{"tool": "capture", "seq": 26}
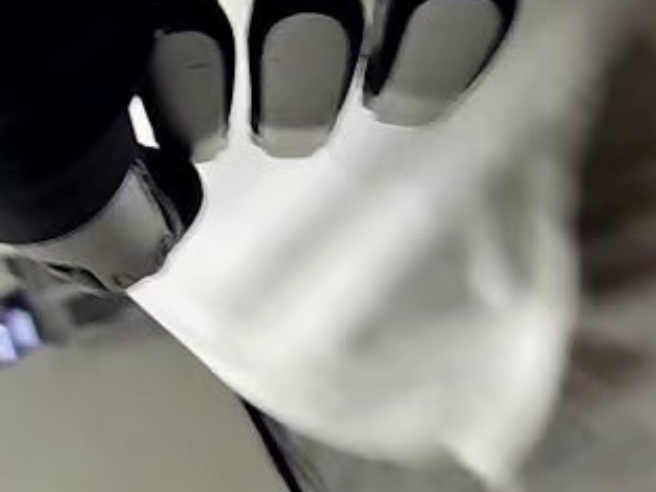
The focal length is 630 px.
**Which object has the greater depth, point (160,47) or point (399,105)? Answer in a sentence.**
Point (399,105), it's more distant.

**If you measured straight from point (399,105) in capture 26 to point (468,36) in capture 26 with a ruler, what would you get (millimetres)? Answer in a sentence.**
My estimate is 19 millimetres.

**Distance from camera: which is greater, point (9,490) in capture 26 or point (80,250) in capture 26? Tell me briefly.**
point (9,490) in capture 26

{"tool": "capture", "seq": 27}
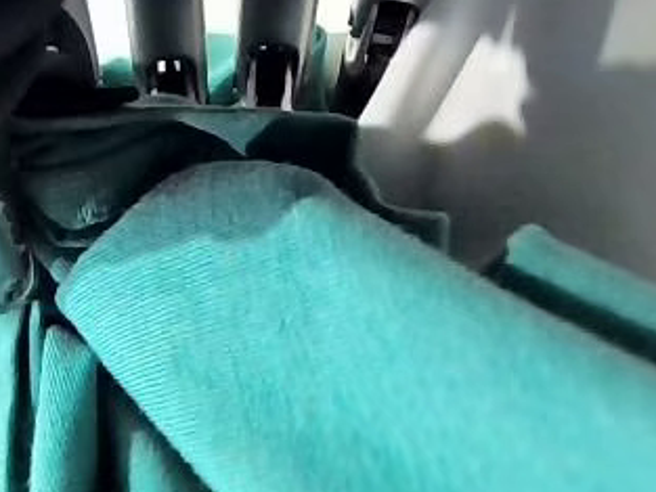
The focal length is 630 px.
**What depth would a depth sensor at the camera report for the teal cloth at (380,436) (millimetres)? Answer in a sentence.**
The camera is 74 millimetres from the teal cloth at (380,436).

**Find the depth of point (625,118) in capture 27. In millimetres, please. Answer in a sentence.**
I'd estimate 101 millimetres.

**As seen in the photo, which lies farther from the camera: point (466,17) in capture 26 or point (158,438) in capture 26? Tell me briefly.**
point (158,438) in capture 26

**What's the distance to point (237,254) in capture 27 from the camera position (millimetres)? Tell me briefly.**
Around 76 millimetres.

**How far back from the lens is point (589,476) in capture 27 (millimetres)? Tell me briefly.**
69 millimetres from the camera.

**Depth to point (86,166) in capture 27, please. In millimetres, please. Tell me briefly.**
Roughly 87 millimetres from the viewpoint.

